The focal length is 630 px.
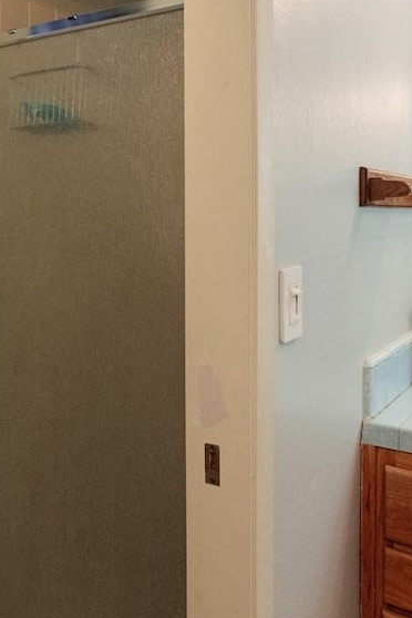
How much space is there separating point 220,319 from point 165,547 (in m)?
0.58

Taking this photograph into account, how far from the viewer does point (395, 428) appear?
145cm

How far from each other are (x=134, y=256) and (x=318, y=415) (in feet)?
1.61

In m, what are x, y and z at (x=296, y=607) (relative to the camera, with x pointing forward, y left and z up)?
(1.19, -0.16, -0.54)

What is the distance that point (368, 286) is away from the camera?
149 centimetres

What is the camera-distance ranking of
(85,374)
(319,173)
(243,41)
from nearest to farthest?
(243,41)
(319,173)
(85,374)

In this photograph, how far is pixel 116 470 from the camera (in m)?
1.40

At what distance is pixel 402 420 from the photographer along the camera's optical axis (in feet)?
4.91

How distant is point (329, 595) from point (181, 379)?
542 mm

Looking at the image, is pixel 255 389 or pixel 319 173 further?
pixel 319 173

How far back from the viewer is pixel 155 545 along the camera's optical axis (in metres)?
1.35

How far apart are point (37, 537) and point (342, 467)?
2.48ft

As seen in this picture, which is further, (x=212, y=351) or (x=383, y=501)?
(x=383, y=501)

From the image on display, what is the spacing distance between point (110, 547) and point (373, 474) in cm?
62

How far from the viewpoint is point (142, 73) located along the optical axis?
4.06 feet

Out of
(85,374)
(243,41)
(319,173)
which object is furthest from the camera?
(85,374)

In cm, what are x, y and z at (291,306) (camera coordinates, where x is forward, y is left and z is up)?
(110, -15, 1)

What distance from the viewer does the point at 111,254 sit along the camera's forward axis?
1.35 metres

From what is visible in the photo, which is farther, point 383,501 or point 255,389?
point 383,501

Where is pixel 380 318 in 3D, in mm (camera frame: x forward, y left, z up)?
(1592, -435, -21)

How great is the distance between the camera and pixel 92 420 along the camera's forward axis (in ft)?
4.69

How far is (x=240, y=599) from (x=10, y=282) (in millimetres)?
914

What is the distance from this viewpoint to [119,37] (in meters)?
1.26
